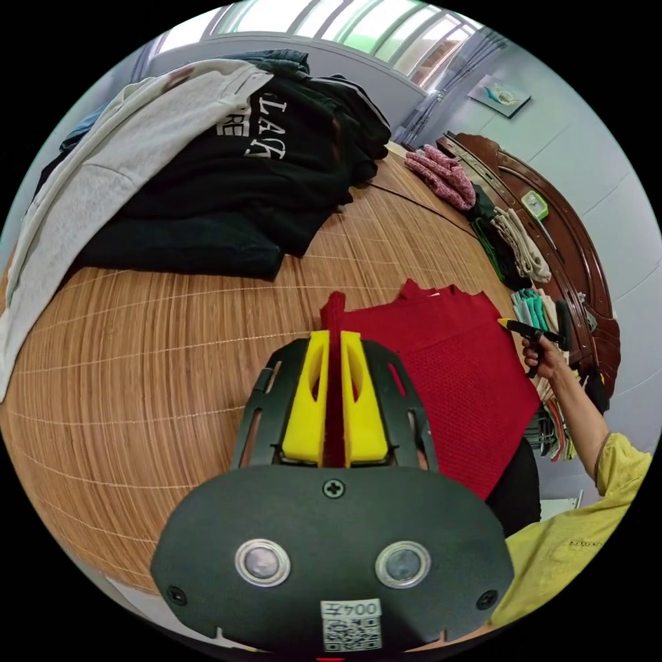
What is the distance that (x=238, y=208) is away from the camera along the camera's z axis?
240 mm

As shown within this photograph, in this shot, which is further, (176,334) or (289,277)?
(289,277)

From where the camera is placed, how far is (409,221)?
1.744ft

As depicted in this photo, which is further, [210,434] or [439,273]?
[439,273]

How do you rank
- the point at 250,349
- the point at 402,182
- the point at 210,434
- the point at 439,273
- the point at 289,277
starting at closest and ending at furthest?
1. the point at 210,434
2. the point at 250,349
3. the point at 289,277
4. the point at 439,273
5. the point at 402,182

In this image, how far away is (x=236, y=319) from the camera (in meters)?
0.238

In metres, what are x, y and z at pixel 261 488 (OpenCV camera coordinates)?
(-0.022, 0.045, 0.045)

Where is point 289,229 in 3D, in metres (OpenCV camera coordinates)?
(-0.071, -0.174, 0.281)

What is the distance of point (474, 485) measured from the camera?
0.237 metres

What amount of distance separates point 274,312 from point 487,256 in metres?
1.153

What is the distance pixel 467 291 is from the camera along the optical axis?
52.9 centimetres

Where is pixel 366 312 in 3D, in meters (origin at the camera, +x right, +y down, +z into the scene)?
(0.056, -0.045, 0.329)

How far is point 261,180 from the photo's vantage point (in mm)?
237

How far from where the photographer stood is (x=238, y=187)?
22.4cm

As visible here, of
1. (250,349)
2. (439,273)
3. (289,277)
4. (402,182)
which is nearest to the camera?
(250,349)

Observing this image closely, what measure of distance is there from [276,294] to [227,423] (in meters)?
0.187

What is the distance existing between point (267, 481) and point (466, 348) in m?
0.450

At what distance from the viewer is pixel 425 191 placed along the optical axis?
75.6 cm

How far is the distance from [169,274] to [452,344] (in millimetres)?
512

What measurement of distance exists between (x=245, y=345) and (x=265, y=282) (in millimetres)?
103

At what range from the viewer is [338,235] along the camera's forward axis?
1.237 feet

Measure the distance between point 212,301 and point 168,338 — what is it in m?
0.078

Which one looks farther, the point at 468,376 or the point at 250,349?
the point at 468,376
